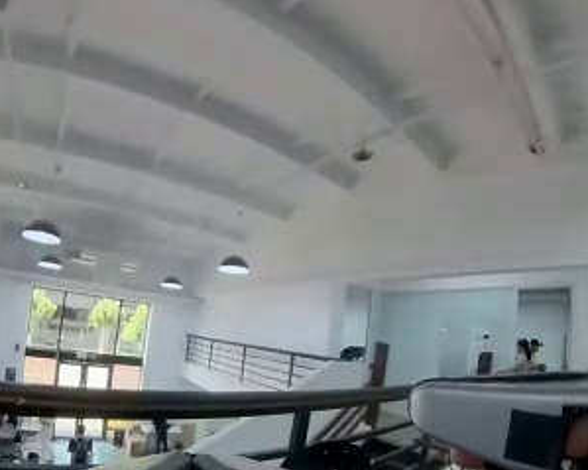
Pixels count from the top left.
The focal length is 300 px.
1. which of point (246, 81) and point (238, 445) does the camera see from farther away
Point (246, 81), it's more distant.
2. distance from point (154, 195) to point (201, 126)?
Close to 2.01 m.
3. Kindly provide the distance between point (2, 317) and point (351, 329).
About 7.38 m apart.
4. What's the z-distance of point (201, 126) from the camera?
4.01 m from the camera.
